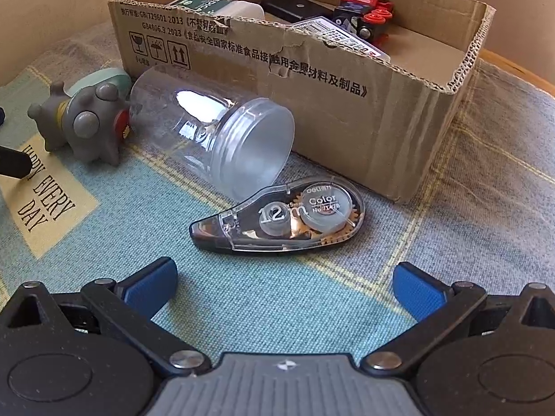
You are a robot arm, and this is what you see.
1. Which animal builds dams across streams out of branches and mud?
The beaver
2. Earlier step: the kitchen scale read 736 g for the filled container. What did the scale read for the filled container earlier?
736 g
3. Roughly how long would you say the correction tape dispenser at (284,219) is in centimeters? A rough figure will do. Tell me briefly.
9 cm, roughly.
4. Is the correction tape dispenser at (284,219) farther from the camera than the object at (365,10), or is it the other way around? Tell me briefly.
The object at (365,10).
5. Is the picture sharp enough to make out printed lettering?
Yes, much of it is readable
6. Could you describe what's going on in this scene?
A gripper with blue pads is open above a blue and grey cloth with yellowish lines. In front of it are a see-through correction tape dispenser, a clear jar lying on its side and a small grey figure. An open cardboard box holding assorted items sits behind them.
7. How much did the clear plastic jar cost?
The photo doesn't show what the jar cost, so I can't tell.
